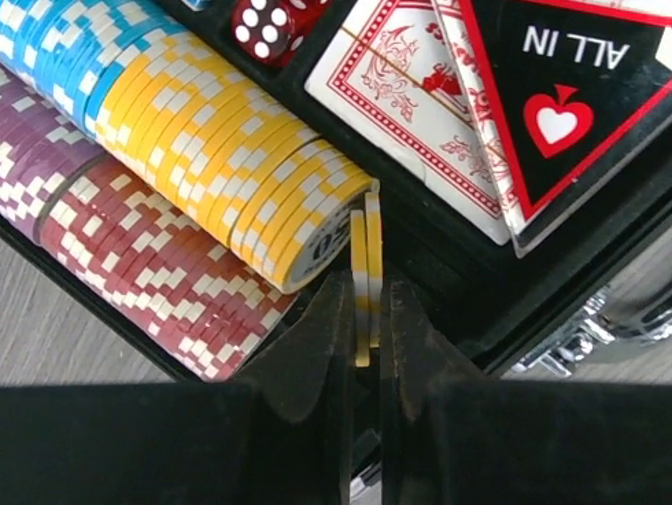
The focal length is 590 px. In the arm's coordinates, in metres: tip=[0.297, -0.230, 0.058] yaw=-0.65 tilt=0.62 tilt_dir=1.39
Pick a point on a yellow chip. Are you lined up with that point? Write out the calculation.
Yellow chip: at (355, 214)
Spot straight below the gripper: (383, 255)
Error right in the picture ≈ -0.001 m
Error up in the picture ≈ 0.018 m
Picture right, in the arm's axes = (cos(yaw), sin(yaw)) = (cos(-0.65), sin(-0.65)) = (0.796, -0.605)
Picture up, in the arm's axes = (-sin(yaw), cos(yaw)) = (0.605, 0.796)
Move = error right · picture right + error up · picture up = -0.001 · (0.796, -0.605) + 0.018 · (0.605, 0.796) = (0.010, 0.015) m
New position = tip + move = (0.297, -0.230) + (0.010, 0.015) = (0.307, -0.215) m
Length of the move = √(0.010² + 0.015²) = 0.018 m
Lined up (within 0.02 m)? 0.018 < 0.02, so yes
